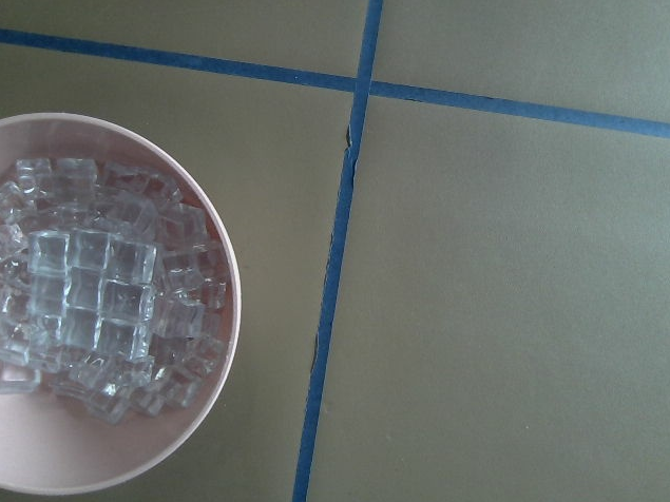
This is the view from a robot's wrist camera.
please estimate depth for the spot at pixel column 286, row 333
Report lengths in mm. Answer: About 352 millimetres from the camera.
From the camera's point of view, is the spot at pixel column 237, row 63 more than 600 millimetres away? Answer: No
Estimate the real-world distance between the spot at pixel column 148, row 305 and the spot at pixel column 412, row 239. Report lengths in mm. Answer: Around 181 millimetres.
Estimate how far from the lens the spot at pixel column 259, row 30 is. Report lengths in mm. Answer: Maybe 348 millimetres.
The spot at pixel column 412, row 239 closer than 500 millimetres to the lens? Answer: Yes
Does the spot at pixel column 148, row 305 sit beyond the 120 millimetres mark from the camera? Answer: Yes
Let me know the depth of the spot at pixel column 601, row 396. Report lengths in mm. Answer: Roughly 348 millimetres from the viewpoint.
I'd like the distance from the camera to the spot at pixel column 616, row 203. Report lengths in mm. Answer: I'd estimate 344 millimetres.
